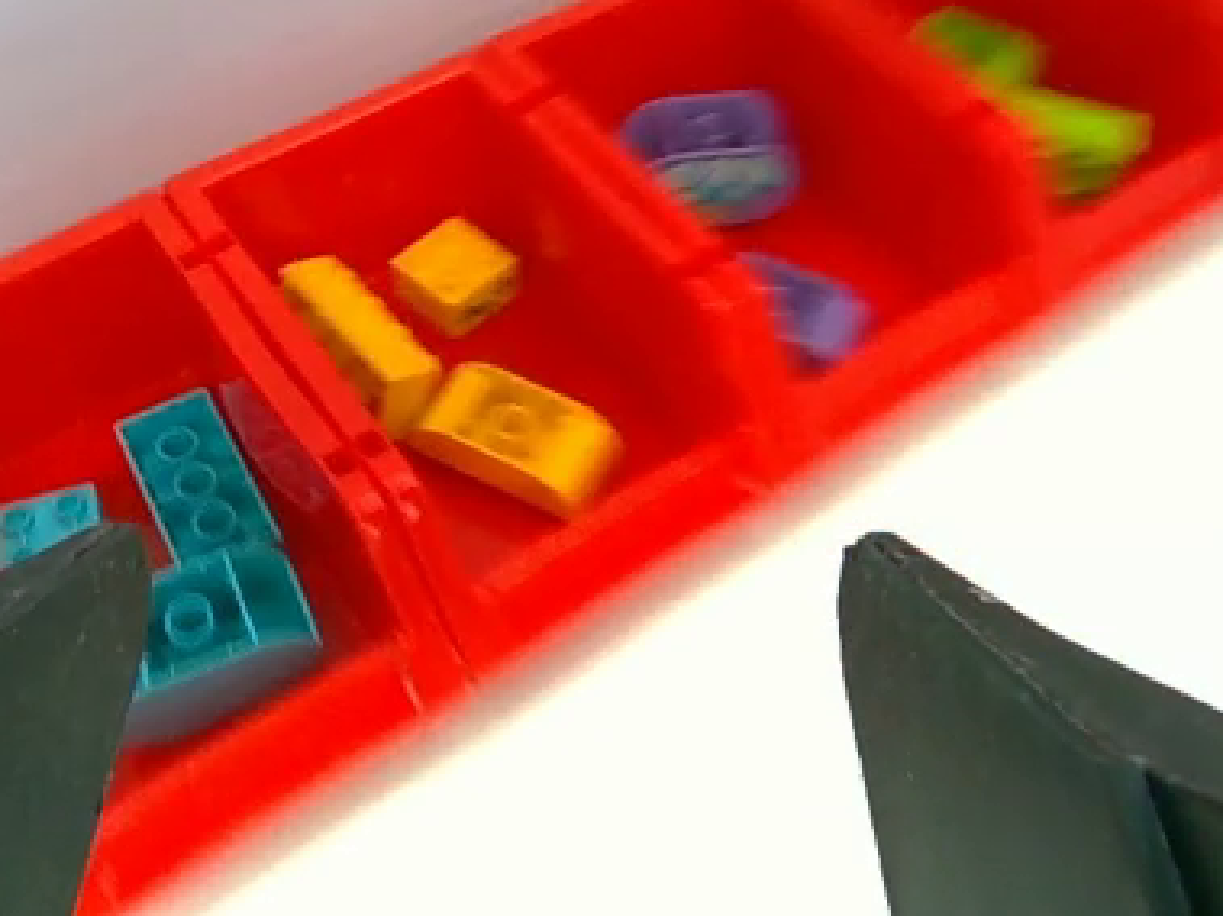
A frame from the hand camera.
How long would the yellow lego near <511, 433> be if I held it up to a ruler? Round it.

2 in

1 in wide hole, the yellow brick near <459, 272> pass or not

no

Would the yellow lego near <511, 433> go between two walls 3 in apart?

yes

